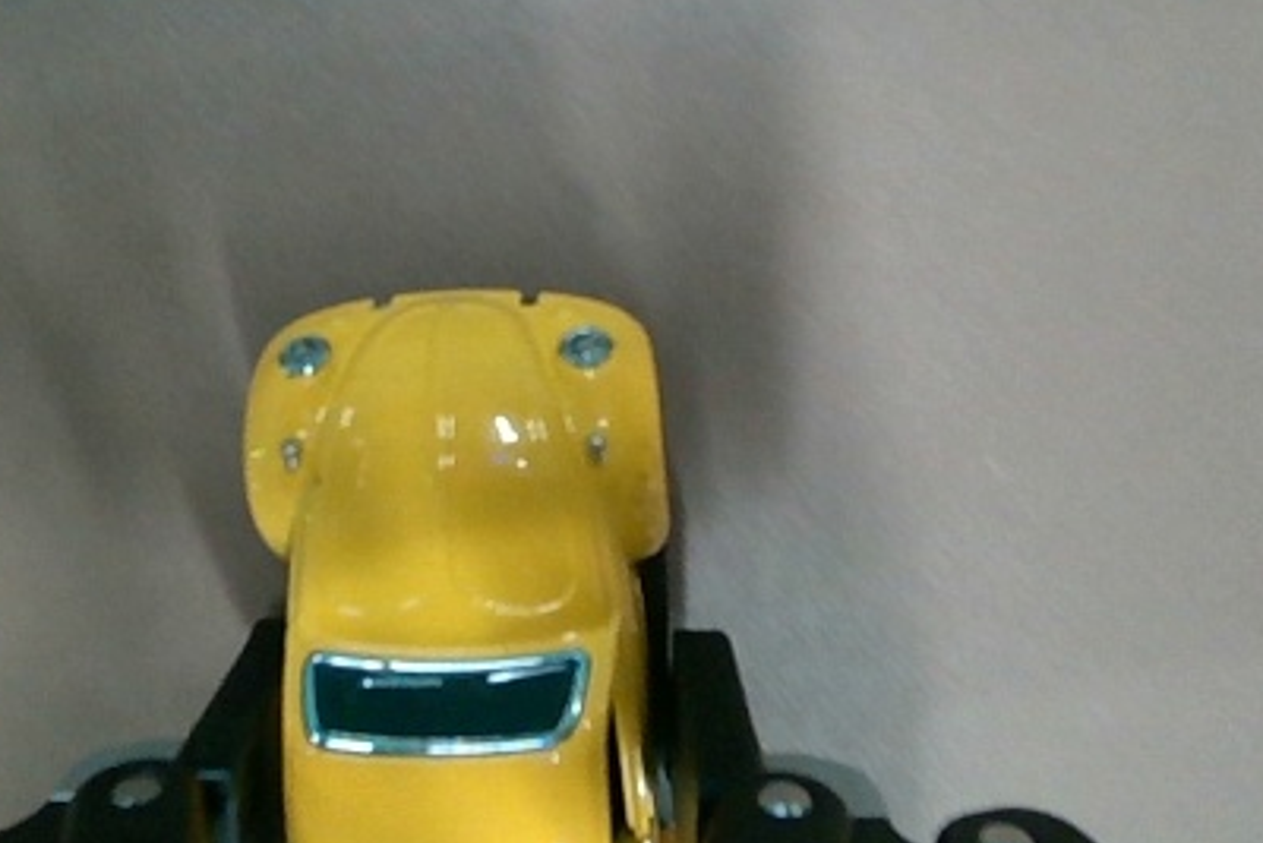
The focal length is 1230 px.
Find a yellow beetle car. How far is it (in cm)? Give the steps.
Pixel: (449, 449)
Opposite edges: (288, 667), (645, 649)
Span in pixels = √((645 - 288)² + (667 - 649)²) = 357 px
Real span ≈ 3.8 cm
Distance = focal length · real span / span in pixels = 1230 · 3.8 / 357 = 13.1 cm
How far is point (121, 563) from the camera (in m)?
0.164
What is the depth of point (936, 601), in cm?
16.8
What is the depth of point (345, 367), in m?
0.135
